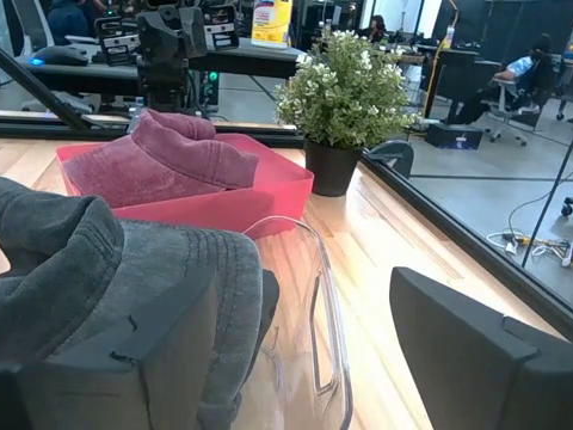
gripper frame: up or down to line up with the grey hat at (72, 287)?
Down.
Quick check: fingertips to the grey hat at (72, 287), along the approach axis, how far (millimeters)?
Approximately 55 millimeters.
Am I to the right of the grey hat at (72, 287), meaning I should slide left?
Yep
